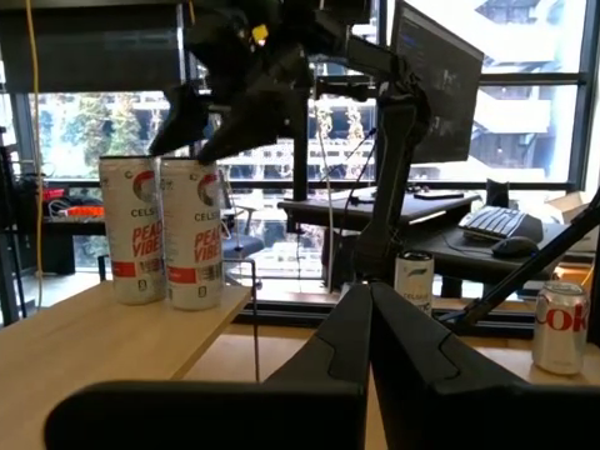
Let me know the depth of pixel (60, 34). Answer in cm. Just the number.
345
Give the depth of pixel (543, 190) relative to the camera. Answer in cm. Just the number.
335
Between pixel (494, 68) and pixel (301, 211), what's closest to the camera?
pixel (301, 211)
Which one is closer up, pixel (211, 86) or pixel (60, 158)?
pixel (211, 86)
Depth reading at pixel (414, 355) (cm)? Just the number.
6
